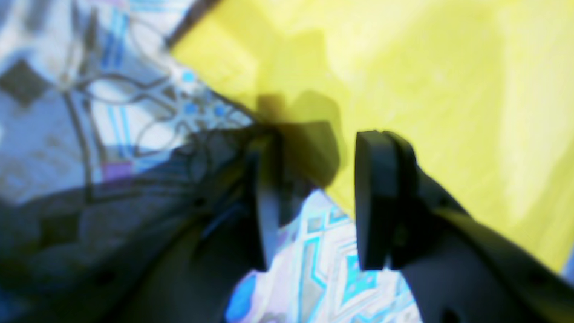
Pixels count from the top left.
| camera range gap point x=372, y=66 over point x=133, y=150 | 1.6 inches |
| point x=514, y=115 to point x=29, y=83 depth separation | 5.9 inches |
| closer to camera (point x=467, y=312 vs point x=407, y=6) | Point x=467, y=312 |
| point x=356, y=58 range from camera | 5.1 inches |
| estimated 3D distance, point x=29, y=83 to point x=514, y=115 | 10.9 inches |
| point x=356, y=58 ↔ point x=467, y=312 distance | 3.9 inches |
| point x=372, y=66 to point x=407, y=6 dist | 1.2 inches |
